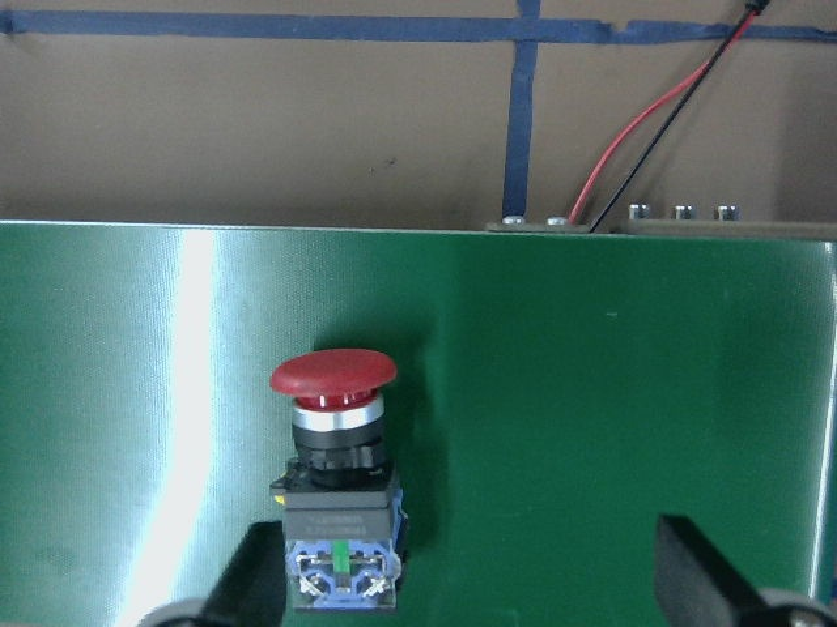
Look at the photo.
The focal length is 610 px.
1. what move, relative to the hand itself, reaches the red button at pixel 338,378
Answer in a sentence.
Along the gripper's own axes, the red button at pixel 338,378 is offset from the fingertips by 0.037 m to the left, 0.035 m up and 0.030 m forward.
